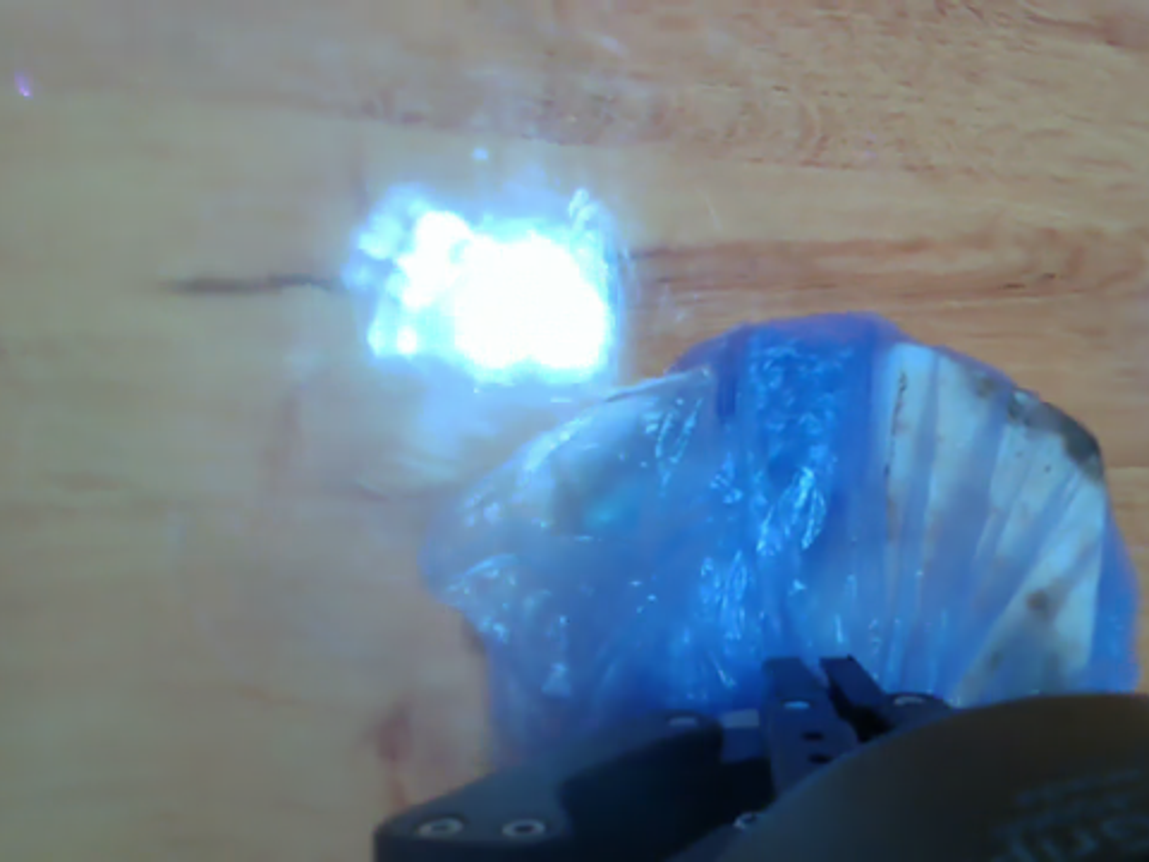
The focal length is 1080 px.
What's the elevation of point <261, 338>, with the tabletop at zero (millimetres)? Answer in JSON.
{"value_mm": 0}

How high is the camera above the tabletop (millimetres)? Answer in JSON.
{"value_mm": 348}

